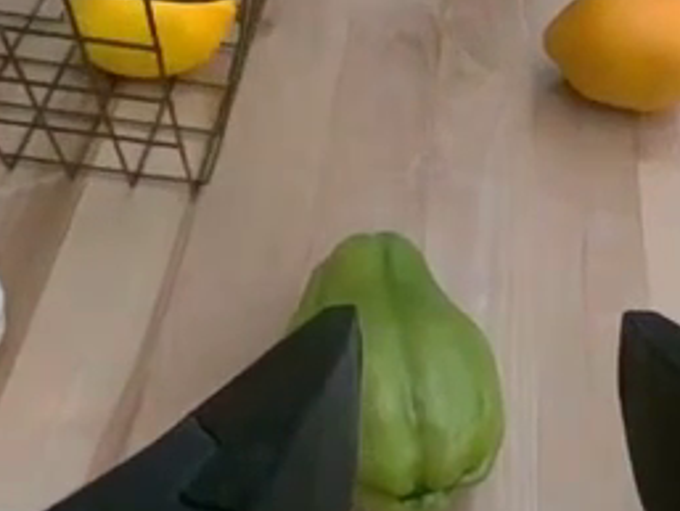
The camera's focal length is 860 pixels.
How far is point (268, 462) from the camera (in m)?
0.067
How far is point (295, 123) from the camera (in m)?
0.389
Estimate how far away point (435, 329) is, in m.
0.267
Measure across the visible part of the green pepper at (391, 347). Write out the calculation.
Actual span ≈ 9.5 cm
Edge pixels: (350, 239), (451, 501)
Span in pixels = √((451 − 350)² + (501 − 239)²) = 281 px
